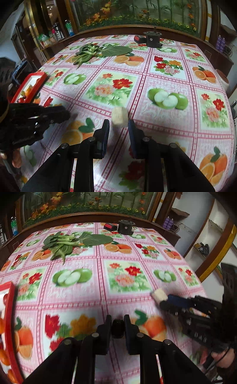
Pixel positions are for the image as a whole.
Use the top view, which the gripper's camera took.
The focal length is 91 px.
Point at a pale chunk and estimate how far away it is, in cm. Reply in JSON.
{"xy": [119, 117], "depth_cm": 13.2}
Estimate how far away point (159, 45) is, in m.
0.285
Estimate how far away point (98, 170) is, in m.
0.099
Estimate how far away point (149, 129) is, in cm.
12.8
